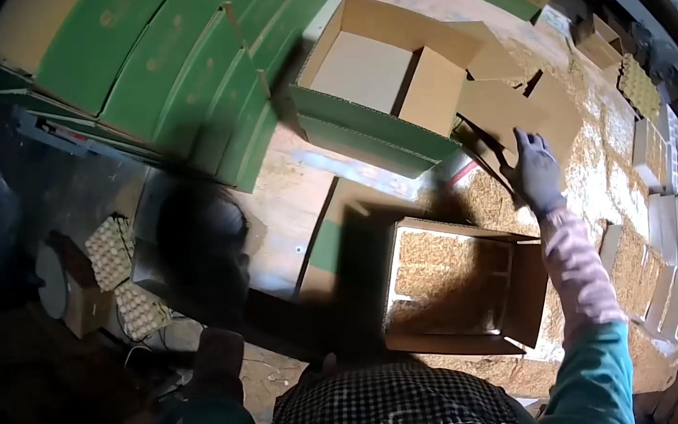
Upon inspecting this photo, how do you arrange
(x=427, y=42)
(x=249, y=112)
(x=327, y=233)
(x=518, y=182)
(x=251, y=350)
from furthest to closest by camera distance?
1. (x=251, y=350)
2. (x=327, y=233)
3. (x=249, y=112)
4. (x=427, y=42)
5. (x=518, y=182)

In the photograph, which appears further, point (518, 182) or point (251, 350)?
point (251, 350)

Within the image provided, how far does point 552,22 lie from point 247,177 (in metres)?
1.101

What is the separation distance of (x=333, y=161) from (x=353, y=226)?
0.156m

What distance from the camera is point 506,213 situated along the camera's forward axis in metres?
0.586

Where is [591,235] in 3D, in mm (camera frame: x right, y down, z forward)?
(704, 53, 591)

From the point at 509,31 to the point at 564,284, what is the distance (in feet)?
2.548

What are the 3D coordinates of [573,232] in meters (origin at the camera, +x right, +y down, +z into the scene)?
(0.301, 0.022, 0.287)

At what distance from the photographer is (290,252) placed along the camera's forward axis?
0.597 m

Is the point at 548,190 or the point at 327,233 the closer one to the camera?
the point at 548,190

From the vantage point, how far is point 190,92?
0.297 metres

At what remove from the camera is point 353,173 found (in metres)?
0.618

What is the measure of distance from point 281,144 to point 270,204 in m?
0.134

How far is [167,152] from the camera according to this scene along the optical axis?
1.072 feet

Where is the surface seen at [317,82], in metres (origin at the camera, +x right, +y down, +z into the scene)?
(-0.042, -0.216, 0.457)

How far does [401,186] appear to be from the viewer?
613mm

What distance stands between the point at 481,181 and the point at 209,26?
23.86 inches

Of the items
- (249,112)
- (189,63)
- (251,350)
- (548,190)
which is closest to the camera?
(189,63)

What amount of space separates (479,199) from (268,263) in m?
0.484

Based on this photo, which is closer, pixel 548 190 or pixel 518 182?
pixel 548 190

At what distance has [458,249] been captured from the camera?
1.567ft

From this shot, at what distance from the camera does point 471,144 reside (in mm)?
579

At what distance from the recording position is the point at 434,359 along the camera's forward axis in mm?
617
